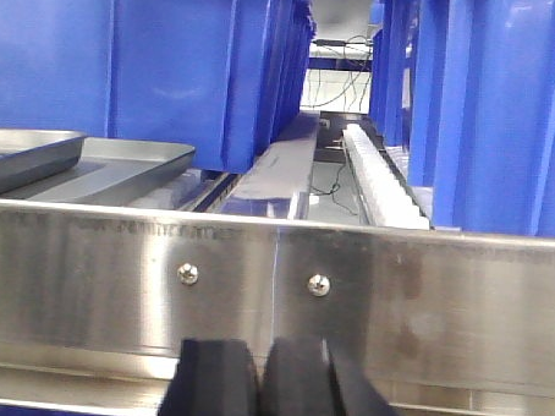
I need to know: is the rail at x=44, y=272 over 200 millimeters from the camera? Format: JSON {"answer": true}
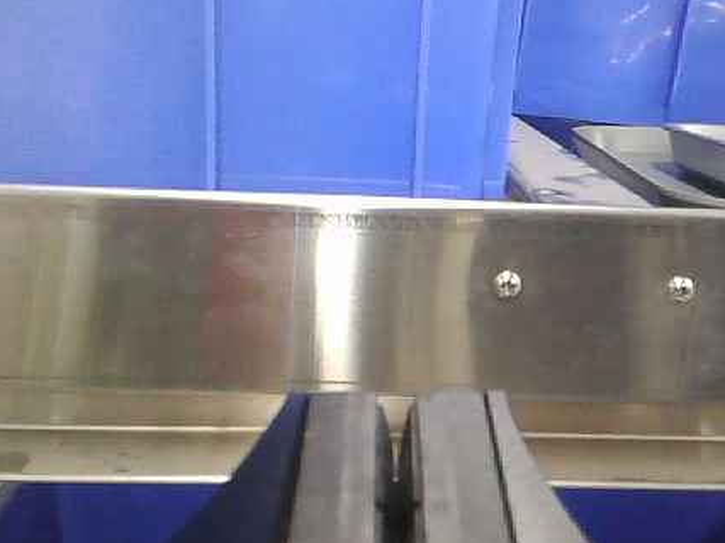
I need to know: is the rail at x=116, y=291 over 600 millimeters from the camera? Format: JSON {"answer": false}
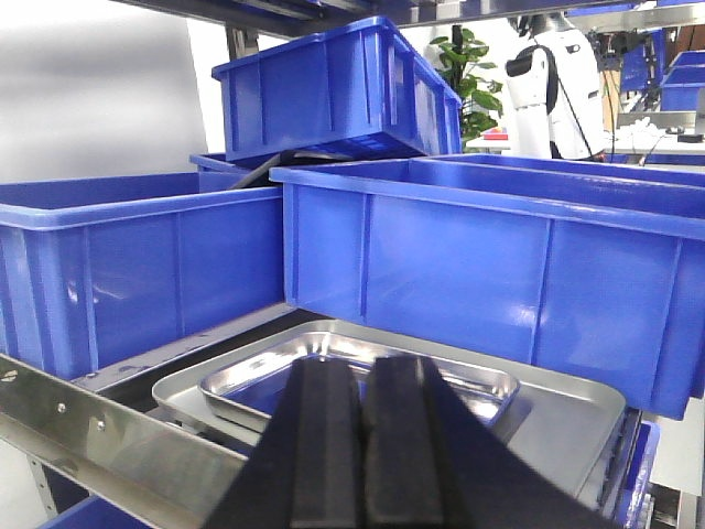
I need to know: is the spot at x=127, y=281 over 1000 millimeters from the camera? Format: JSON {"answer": false}
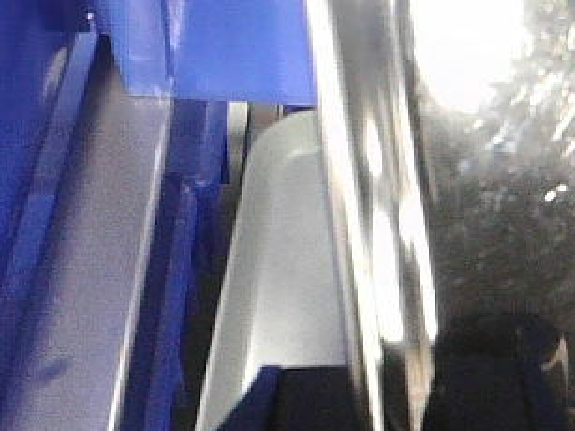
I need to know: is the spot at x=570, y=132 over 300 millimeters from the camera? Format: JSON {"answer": false}
